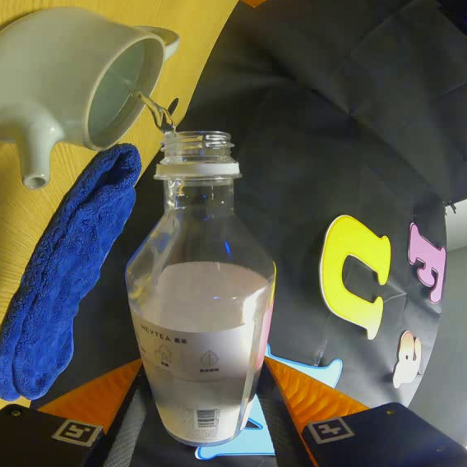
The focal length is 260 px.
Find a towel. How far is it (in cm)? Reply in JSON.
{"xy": [33, 341], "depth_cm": 23.5}
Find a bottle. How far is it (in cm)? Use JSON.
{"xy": [201, 270], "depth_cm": 8.4}
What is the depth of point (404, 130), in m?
0.625
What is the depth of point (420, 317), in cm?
75.2
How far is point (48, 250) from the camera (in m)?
0.246
